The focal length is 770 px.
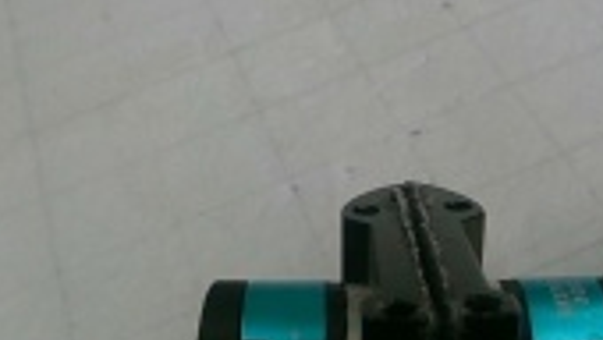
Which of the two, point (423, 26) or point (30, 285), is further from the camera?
point (423, 26)

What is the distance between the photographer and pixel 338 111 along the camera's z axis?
157mm

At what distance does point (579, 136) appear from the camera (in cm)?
14.1

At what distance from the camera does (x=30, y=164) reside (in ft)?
0.547

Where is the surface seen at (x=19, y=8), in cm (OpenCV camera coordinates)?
(-7.2, -4.1, 20.2)

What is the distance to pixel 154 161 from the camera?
0.160 meters

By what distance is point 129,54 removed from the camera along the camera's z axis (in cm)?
18.1

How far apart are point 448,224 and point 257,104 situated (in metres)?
0.081

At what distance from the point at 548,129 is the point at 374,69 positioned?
1.52 inches

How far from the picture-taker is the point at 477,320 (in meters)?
0.072

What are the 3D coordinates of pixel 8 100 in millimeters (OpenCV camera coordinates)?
(-67, -16, 180)

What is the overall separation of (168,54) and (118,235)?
49 mm

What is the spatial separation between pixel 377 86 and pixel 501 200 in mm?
38

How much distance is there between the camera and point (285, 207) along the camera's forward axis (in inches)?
5.73

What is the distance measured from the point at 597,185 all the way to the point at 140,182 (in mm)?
87

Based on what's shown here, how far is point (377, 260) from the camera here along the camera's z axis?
8.4 cm

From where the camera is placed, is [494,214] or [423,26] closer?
[494,214]

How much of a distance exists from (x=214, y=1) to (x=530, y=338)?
133mm

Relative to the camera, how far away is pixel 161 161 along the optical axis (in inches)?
6.26

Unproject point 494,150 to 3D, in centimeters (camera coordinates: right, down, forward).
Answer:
(3.6, -0.3, 14.3)
